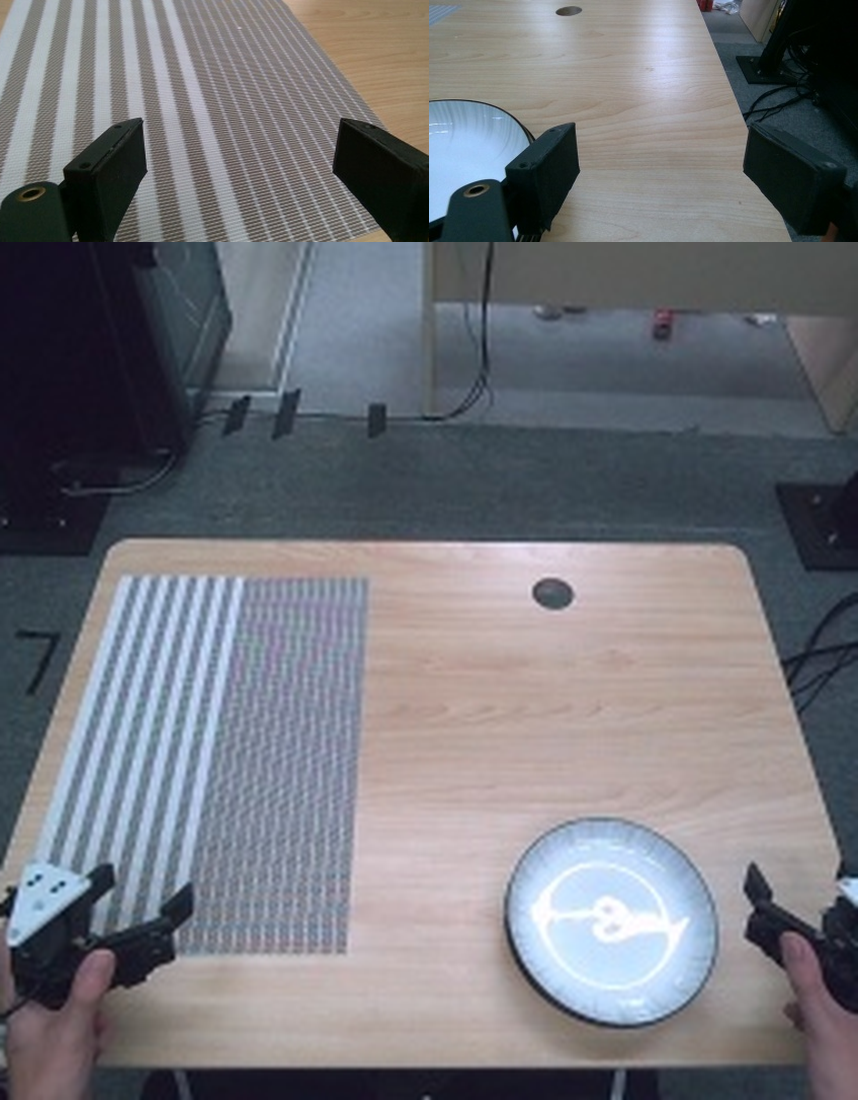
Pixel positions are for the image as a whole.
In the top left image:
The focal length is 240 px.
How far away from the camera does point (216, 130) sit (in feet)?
0.571

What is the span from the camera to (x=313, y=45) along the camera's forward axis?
10.46 inches

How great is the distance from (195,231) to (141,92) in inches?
4.19

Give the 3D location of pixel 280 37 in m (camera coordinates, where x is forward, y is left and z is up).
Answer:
(0.265, -0.074, 0.093)

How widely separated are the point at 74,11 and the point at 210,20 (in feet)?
0.438

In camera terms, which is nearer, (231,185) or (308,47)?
(231,185)

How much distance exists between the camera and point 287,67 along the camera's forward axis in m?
0.232

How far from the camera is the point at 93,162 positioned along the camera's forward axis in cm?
6.6

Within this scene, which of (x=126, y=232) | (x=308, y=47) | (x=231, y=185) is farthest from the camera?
(x=308, y=47)

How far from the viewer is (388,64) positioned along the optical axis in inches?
10.63

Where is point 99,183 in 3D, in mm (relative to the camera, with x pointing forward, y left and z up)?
(65, 31, -17)

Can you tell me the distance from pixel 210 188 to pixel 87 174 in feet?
0.307

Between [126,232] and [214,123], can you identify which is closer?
[126,232]

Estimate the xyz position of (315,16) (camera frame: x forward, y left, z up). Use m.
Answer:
(0.313, -0.133, 0.139)

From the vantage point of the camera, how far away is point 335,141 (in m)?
0.186

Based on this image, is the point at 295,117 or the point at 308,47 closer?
the point at 295,117

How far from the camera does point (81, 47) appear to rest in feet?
0.664

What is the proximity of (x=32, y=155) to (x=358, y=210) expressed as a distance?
0.203 meters

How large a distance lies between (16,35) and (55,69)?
0.173ft

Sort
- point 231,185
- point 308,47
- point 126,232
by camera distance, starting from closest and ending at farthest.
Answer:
1. point 126,232
2. point 231,185
3. point 308,47

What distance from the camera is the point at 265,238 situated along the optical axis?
0.443ft

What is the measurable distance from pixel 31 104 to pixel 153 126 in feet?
0.270

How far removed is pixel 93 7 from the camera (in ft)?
0.786
